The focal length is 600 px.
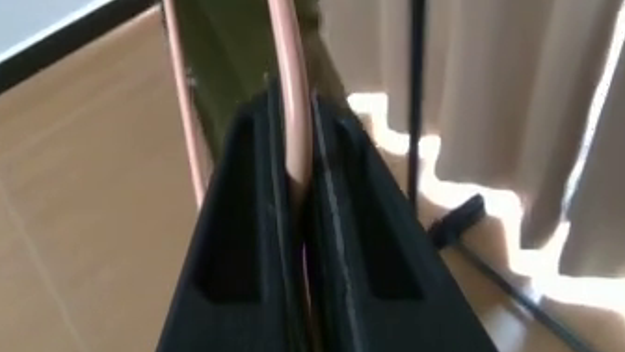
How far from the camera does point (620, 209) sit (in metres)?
0.947

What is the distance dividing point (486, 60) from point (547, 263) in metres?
0.406

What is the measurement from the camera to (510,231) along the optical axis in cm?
115.3

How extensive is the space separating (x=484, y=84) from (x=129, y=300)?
772 millimetres

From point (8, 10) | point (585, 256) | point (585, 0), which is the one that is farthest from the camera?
point (8, 10)

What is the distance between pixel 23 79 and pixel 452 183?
1231 mm

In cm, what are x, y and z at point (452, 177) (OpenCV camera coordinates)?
(27.2, 0.2, 121.6)

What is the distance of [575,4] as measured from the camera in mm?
753

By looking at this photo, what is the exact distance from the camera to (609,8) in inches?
28.51

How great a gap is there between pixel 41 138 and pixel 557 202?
1204mm

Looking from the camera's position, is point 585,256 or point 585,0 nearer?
point 585,0

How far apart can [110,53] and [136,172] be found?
47.0 centimetres

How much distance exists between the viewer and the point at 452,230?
1172mm

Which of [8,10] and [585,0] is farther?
[8,10]

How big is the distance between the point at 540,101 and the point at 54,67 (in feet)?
4.386

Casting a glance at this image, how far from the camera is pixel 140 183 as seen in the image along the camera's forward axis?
1.356m

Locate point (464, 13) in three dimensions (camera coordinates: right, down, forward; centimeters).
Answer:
(21.9, -23.6, 88.9)

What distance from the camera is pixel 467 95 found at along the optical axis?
1.003m

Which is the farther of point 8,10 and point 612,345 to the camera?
point 8,10

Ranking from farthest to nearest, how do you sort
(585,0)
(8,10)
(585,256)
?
(8,10), (585,256), (585,0)

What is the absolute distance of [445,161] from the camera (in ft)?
3.943

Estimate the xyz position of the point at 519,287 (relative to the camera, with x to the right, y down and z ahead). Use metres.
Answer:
(0.356, 0.191, 1.096)

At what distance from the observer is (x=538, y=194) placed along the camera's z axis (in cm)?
106.2
